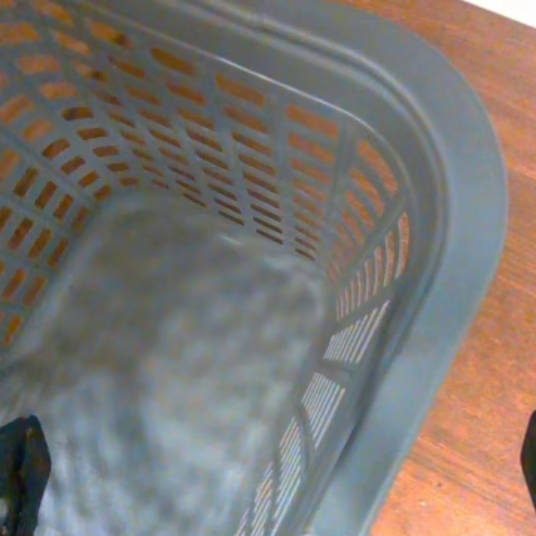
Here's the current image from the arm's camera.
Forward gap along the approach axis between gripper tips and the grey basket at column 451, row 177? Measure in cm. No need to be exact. 7
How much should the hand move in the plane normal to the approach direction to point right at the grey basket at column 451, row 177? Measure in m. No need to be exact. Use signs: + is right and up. +0.05, +0.03
